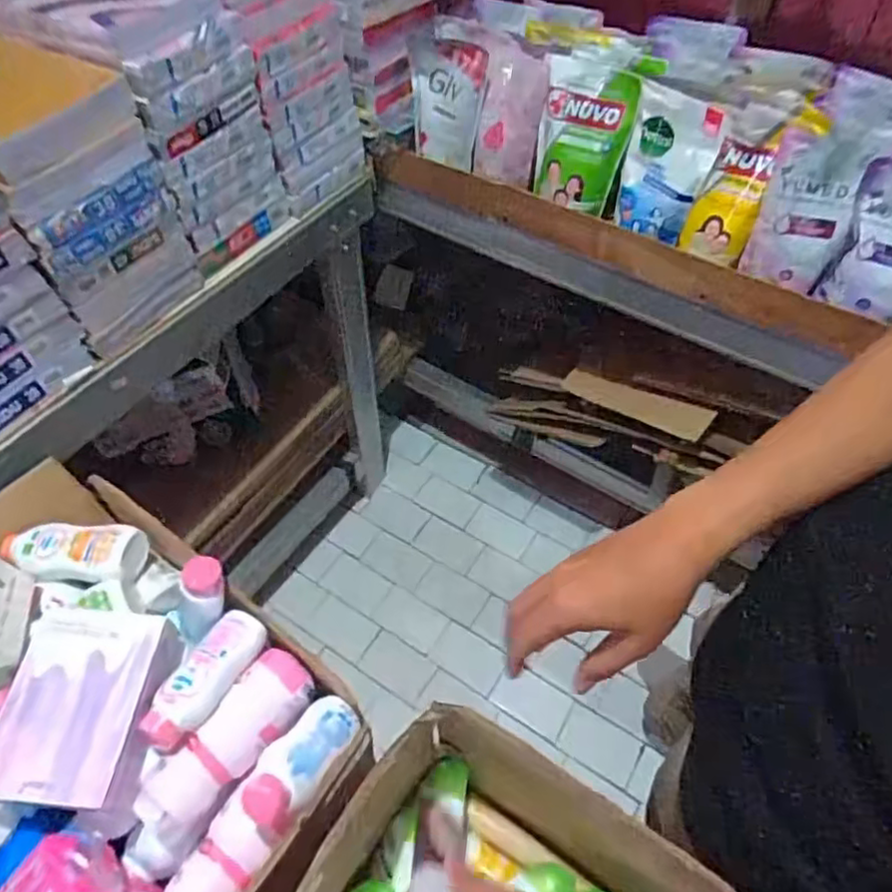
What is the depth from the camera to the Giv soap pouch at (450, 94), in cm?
96.8
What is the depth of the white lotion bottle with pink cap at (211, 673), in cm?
57.0
